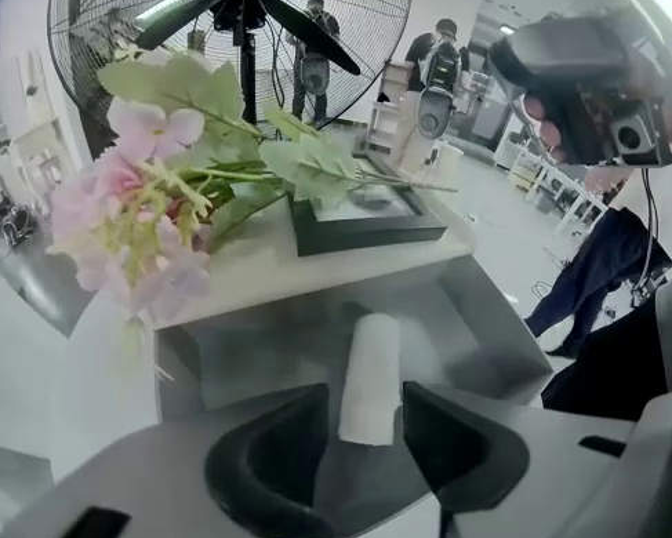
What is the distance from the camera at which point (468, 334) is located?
16.3cm

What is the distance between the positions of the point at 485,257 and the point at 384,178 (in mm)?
1575

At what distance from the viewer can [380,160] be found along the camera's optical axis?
0.23 m

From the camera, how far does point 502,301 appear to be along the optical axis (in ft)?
0.44

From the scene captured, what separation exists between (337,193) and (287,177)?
0.138 ft

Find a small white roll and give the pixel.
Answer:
(370, 375)

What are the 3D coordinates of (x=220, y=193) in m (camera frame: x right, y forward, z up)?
(-0.066, 0.109, 0.042)

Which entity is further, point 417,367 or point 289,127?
point 417,367

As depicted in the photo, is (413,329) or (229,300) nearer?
(229,300)

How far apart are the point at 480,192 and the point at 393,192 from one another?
2615mm

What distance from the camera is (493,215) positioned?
1718 mm

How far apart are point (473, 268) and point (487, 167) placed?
12.373ft

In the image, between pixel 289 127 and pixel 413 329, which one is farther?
pixel 413 329

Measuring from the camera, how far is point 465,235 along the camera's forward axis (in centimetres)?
15.8

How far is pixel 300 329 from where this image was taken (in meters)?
0.16

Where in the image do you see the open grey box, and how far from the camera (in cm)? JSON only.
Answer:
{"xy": [490, 329], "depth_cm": 14.6}

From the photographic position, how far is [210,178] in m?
0.10

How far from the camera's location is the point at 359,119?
255.6cm

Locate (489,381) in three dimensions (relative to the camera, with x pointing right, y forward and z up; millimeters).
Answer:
(129, 135, -97)
